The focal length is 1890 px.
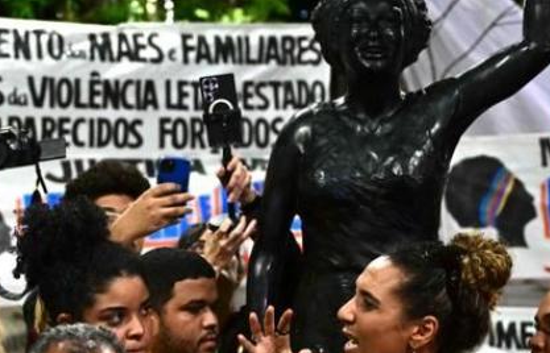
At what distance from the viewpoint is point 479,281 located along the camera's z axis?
16.5 feet

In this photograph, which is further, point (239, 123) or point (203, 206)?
point (203, 206)

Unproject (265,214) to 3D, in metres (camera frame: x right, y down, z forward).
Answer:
(-0.03, 0.12, 5.84)

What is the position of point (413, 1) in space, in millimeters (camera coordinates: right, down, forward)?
(423, -534, 5770)

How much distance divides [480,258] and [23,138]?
2210 mm

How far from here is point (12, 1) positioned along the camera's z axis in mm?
16279

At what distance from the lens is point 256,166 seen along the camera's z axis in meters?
12.0

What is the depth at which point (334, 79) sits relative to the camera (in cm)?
1261

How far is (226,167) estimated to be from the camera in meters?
5.86

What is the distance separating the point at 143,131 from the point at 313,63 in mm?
1173

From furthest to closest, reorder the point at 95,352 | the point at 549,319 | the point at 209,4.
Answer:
the point at 209,4 → the point at 549,319 → the point at 95,352

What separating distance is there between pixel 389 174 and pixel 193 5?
36.8 ft

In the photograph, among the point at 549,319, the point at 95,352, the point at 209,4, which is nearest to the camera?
the point at 95,352

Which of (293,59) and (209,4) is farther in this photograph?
(209,4)

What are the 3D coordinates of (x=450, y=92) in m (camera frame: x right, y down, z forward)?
(0.54, -0.26, 5.76)

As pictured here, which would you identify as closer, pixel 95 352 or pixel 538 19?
pixel 95 352

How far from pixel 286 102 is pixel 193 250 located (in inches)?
224

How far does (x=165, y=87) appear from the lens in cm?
1181

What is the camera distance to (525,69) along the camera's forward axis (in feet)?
18.7

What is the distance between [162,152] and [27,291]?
19.2 ft

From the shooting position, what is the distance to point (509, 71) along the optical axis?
5.71 m

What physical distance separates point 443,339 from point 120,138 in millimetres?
6881

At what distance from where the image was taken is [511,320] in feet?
37.6
